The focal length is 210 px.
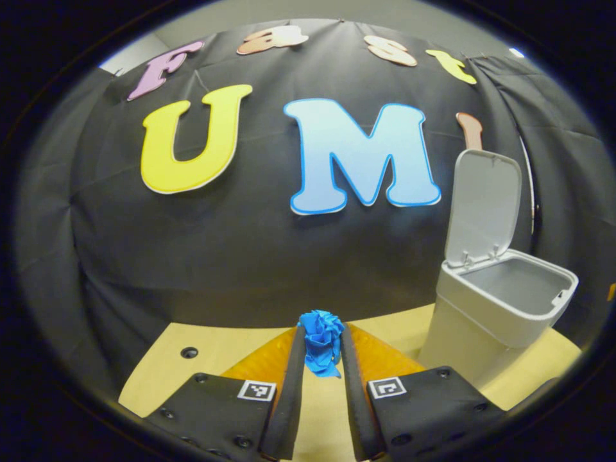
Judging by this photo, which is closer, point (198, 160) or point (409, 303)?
point (198, 160)

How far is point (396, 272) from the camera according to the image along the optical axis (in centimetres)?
53.7

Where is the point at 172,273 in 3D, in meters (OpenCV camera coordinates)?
(-0.396, 0.136, 0.490)

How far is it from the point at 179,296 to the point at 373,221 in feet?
2.011

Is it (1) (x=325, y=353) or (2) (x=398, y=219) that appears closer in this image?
(1) (x=325, y=353)

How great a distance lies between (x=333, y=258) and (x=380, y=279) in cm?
15.9

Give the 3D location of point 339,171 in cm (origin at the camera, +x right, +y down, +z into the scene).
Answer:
(7.3, -16.3, 46.6)

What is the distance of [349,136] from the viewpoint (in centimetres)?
44.9

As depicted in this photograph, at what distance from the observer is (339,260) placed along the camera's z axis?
1.692ft

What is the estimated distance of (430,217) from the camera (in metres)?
0.511

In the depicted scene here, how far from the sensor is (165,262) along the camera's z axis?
0.480 meters

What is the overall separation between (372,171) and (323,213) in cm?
17.4

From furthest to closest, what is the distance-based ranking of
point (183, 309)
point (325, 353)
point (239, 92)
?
point (183, 309) → point (239, 92) → point (325, 353)

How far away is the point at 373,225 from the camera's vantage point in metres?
0.503

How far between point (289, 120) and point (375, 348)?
1.723 feet

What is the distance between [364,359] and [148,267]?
25.73 inches

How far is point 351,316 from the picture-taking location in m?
0.556

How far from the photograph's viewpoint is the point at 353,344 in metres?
0.100

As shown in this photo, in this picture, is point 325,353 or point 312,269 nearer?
point 325,353

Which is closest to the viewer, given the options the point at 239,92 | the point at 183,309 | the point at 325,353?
the point at 325,353

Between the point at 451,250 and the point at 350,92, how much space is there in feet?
1.658

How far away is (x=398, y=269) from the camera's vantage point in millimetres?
536

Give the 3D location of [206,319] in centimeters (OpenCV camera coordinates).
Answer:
(-32.3, 31.2, 53.3)
